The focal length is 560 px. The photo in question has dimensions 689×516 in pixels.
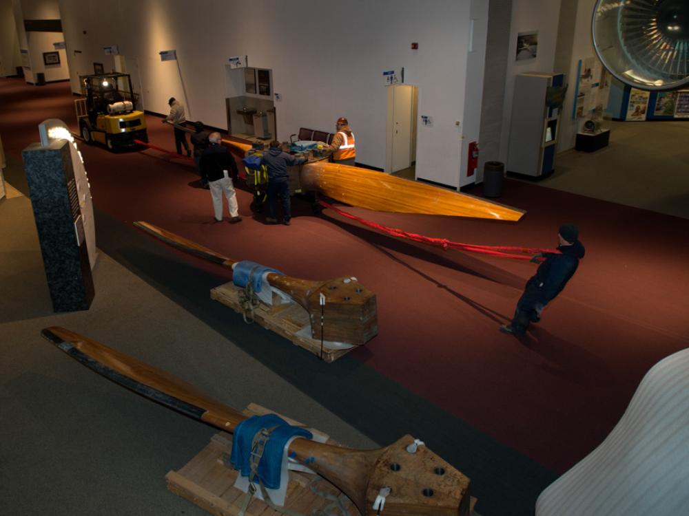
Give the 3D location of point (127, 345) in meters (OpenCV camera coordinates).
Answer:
(-2.56, 1.03, 6.64)

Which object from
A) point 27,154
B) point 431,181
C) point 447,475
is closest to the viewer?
point 447,475

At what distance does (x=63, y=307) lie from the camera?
24.4ft

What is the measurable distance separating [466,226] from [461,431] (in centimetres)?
555

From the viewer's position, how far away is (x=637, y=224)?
33.5ft

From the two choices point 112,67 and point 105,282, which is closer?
point 105,282

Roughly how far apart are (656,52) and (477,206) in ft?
15.4

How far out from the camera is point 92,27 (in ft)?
73.5

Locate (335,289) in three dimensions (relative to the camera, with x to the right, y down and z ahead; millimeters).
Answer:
(-104, 360, 6340)

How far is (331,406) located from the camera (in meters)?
5.58

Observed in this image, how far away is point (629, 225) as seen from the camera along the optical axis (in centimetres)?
1019

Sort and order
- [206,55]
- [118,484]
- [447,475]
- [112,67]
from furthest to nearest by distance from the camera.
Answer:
[112,67] > [206,55] > [118,484] > [447,475]

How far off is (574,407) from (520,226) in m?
5.24

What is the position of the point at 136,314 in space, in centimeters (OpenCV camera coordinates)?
(-271, 74, 734)

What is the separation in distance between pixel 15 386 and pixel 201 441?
233 cm

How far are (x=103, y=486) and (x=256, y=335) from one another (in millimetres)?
2558

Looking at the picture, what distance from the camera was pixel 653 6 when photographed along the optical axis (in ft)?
12.4

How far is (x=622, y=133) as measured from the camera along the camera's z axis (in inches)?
666

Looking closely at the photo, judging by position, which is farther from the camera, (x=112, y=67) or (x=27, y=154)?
(x=112, y=67)

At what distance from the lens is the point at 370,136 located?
13016 mm

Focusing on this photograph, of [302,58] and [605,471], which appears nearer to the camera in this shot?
[605,471]

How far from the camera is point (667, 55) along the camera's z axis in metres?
3.66

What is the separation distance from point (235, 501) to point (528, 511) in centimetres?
227
